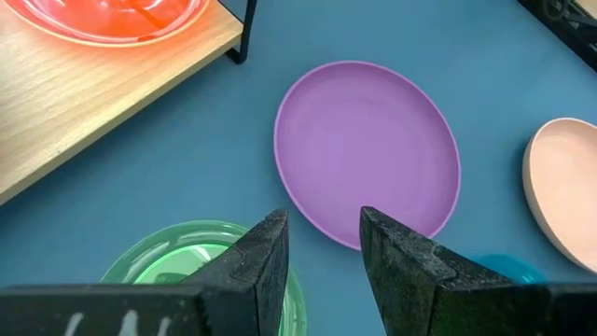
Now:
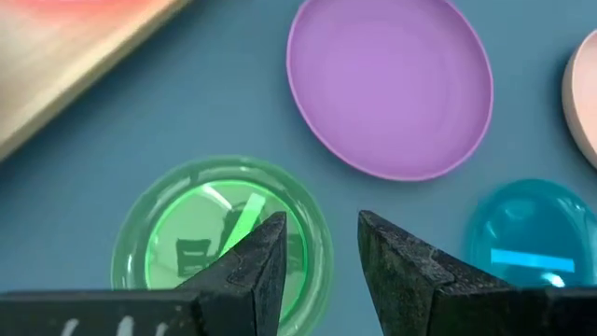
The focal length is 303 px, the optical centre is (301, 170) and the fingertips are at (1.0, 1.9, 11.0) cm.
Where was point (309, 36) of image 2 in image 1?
[297, 114]
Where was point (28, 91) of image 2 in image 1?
[31, 149]
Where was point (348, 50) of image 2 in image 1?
[331, 128]
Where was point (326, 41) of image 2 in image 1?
[312, 118]
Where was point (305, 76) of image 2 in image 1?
[290, 149]
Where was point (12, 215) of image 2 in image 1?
out of view
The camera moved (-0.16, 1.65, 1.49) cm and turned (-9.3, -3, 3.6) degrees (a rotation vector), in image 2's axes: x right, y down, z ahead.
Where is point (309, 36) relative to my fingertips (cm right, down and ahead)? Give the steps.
Match in image 1: (297, 114)
Lens distortion: small
With the camera's turn undone = (297, 114) rotated by (9.3, 3, -3.6) degrees = (308, 61)
Shift in y = 61 - 36 = 25 px
Pixels from centre = 61 - 170 = -109 px
Depth = (focal length * move down - pixels from centre * move ahead) / shift = (303 * 1.65 - (-109) * 1.49) / 25 = (499.95 - (-162.41)) / 25 = 662.36 / 25 = 26.5 cm
Right of the camera = (x - centre x) * depth / focal length = (309 - 301) * 26.5 / 303 = 0.7 cm
Down from the camera = (y - centre y) * depth / focal length = (36 - 170) * 26.5 / 303 = -11.7 cm
From the fingertips = (right, down, depth) - fingertips = (0.7, -11.7, 26.5) - (1.0, 1.9, 11.0) = (-0.3, -13.6, 15.5) cm
Between the fingers? no
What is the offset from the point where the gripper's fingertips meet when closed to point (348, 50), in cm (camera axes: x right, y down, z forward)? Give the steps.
Match in image 1: (331, 128)
Lens distortion: small
With the camera's turn undone = (331, 128) rotated by (9.3, 3, -3.6) degrees = (344, 73)
Shift in y = 73 - 50 = 23 px
Pixels from centre = 73 - 170 = -97 px
Depth = (focal length * move down - pixels from centre * move ahead) / shift = (303 * 1.65 - (-97) * 1.49) / 23 = (499.95 - (-144.53)) / 23 = 644.48 / 23 = 28.0 cm
Right of the camera = (x - centre x) * depth / focal length = (348 - 301) * 28.0 / 303 = 4.3 cm
Down from the camera = (y - centre y) * depth / focal length = (50 - 170) * 28.0 / 303 = -11.1 cm
From the fingertips = (right, down, depth) - fingertips = (4.3, -11.1, 28.0) - (1.0, 1.9, 11.0) = (3.3, -13.0, 17.0) cm
Between the fingers? no
